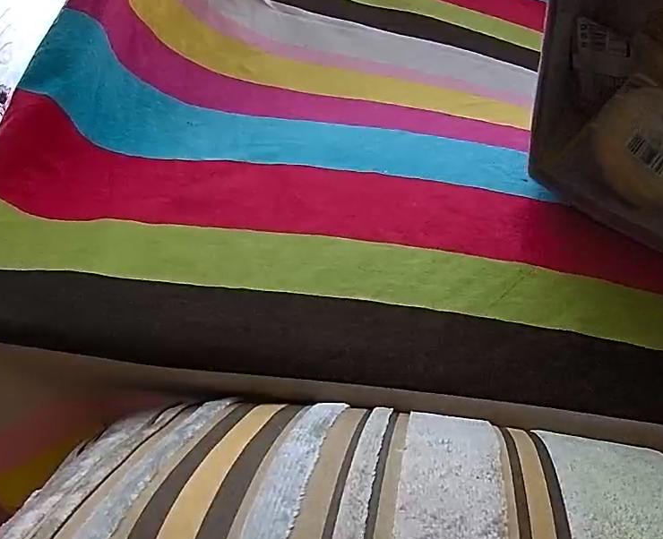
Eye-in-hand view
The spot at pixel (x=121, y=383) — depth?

Depth: 8.7 inches.

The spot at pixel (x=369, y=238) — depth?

Depth: 10.7 inches.

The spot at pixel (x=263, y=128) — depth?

Depth: 14.3 inches.

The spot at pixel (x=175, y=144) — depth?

Depth: 13.6 inches.

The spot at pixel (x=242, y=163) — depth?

Depth: 12.9 inches.

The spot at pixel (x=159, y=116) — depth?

Depth: 14.2 inches.

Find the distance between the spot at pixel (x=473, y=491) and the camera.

Somewhere near 5.1 inches.

